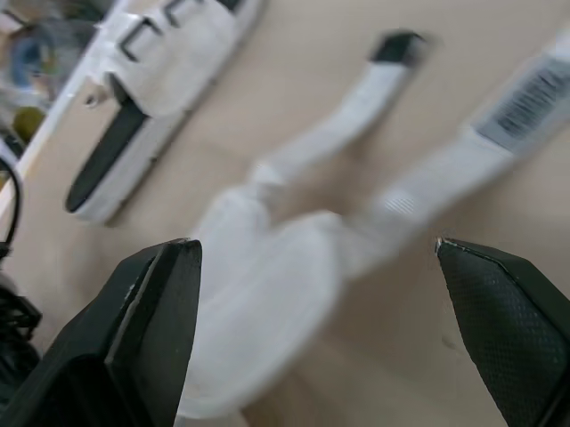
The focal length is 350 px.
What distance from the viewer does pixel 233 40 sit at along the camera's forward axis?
292 millimetres

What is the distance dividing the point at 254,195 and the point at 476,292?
98 mm

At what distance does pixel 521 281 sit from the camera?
67mm

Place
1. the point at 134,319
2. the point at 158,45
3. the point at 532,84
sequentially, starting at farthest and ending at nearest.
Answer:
1. the point at 158,45
2. the point at 532,84
3. the point at 134,319

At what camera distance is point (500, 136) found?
131 mm

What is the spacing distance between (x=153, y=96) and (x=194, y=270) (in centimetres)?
22.9

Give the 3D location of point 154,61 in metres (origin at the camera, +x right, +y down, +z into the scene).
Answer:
(-0.099, -0.119, 0.259)

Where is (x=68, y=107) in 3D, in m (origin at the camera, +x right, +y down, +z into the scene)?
(-0.364, -0.186, 0.570)

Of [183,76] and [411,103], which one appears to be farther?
[183,76]

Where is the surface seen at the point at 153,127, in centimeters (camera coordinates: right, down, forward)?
(-11.1, -7.6, 28.9)

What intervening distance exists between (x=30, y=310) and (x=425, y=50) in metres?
0.305

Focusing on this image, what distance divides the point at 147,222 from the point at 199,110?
0.349 ft

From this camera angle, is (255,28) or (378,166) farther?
(255,28)

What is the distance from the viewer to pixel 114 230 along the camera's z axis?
0.993ft

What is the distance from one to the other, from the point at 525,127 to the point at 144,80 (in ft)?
0.821

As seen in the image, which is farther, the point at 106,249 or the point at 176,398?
the point at 106,249

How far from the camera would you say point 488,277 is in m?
0.076

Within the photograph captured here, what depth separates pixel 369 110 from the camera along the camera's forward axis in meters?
0.172

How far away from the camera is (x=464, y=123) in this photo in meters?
0.144

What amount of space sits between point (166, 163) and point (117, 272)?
0.801 ft

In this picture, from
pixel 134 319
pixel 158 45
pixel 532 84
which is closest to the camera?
pixel 134 319

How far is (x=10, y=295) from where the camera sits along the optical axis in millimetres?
234

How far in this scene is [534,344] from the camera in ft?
0.203
